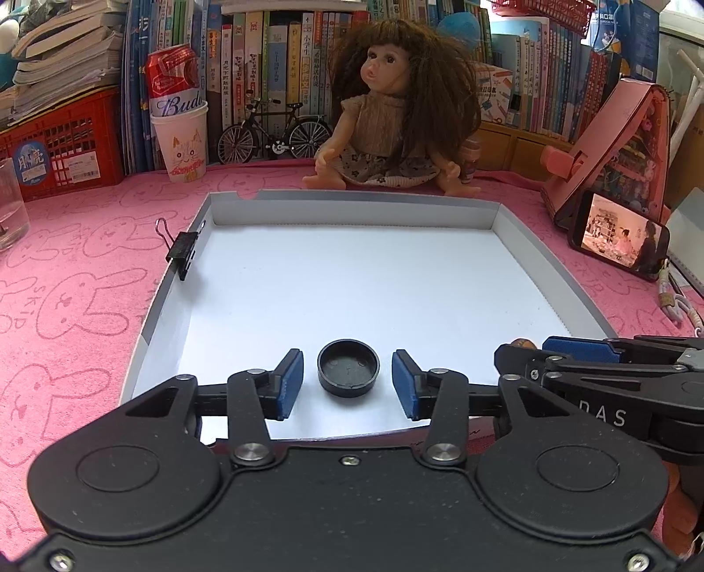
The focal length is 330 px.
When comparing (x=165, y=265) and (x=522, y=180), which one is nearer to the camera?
(x=165, y=265)

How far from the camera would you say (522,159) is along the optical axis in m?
0.49

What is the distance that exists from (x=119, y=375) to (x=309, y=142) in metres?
0.40

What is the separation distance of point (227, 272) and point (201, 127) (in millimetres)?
241

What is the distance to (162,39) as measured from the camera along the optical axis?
0.31 metres

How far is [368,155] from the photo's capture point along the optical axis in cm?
39.9

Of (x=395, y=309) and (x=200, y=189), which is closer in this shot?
(x=395, y=309)

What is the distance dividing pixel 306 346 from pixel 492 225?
9.97 inches

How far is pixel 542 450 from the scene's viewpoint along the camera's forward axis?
5.3cm

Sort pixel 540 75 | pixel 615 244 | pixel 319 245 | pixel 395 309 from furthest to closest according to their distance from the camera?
pixel 540 75, pixel 615 244, pixel 319 245, pixel 395 309

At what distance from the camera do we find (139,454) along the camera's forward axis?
0.164 ft

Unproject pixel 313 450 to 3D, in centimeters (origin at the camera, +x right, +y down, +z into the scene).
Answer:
(-0.8, 3.6, 6.1)

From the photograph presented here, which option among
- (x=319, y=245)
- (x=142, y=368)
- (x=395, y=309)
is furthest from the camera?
(x=319, y=245)

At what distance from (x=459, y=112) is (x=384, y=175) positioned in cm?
12.4

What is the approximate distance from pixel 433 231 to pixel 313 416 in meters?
0.23

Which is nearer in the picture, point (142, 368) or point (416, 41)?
point (142, 368)

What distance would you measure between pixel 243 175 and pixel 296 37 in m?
0.23

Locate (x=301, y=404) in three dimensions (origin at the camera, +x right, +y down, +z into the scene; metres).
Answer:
(-0.026, 0.068, 0.165)

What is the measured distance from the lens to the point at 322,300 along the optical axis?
23.1 cm

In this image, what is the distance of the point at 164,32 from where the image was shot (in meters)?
0.30

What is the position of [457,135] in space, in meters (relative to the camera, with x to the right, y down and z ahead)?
(0.133, -0.174, 0.363)

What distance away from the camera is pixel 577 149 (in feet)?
1.22

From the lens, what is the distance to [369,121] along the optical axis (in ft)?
1.24
